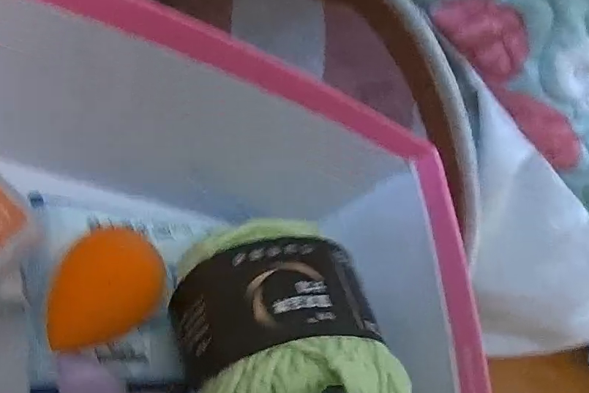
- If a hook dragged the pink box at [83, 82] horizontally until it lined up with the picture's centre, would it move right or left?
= right
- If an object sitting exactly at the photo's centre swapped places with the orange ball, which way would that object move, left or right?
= left
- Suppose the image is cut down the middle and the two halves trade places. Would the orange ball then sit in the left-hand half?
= no
